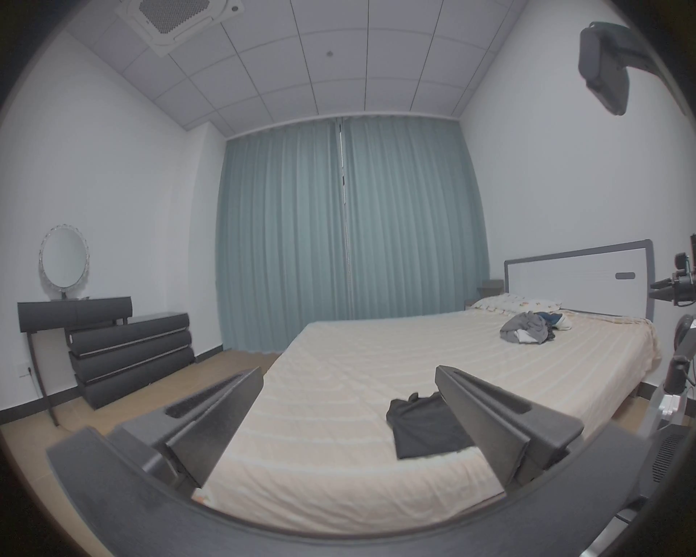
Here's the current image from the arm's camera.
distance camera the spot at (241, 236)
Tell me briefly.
Around 6.7 ft.
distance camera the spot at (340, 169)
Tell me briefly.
Around 6.6 ft.
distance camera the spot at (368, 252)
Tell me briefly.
Around 6.6 ft.
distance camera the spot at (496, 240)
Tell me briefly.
Around 5.8 ft.
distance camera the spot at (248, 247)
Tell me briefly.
Around 6.7 ft.
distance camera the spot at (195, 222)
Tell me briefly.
Around 5.6 ft.
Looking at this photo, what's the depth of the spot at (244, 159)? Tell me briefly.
Its depth is about 6.8 ft.
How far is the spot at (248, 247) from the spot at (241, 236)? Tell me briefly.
I get 0.6 ft.
